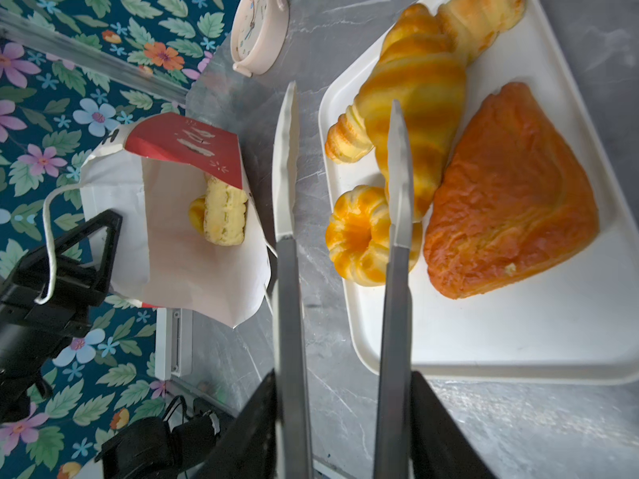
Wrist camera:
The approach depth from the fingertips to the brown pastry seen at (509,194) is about 8.8 cm.
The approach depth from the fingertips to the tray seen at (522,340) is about 7.2 cm.
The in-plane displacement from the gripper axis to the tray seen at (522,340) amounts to 12.6 cm to the right and 5.9 cm down.
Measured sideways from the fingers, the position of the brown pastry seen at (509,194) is 9.9 cm to the right.
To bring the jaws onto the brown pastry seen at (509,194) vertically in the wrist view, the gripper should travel 3.4 cm up.
